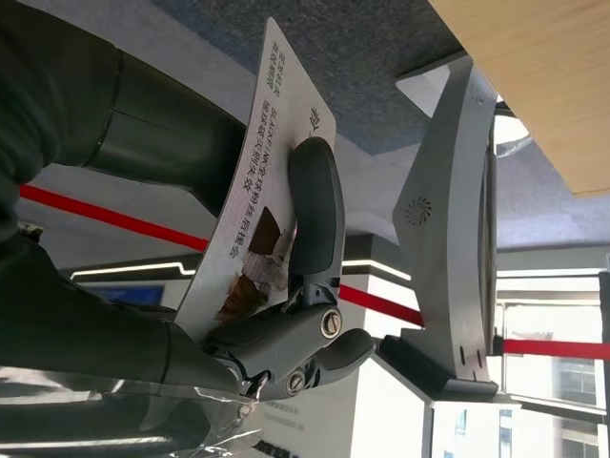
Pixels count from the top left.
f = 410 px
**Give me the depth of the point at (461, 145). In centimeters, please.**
123.8 cm

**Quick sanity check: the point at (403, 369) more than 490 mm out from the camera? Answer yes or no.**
Yes

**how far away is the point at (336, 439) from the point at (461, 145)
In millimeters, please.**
2267 mm

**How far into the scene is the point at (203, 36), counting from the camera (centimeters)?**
142.0 cm

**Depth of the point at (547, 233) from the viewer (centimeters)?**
276.5 cm

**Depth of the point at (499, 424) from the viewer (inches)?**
119.9 in

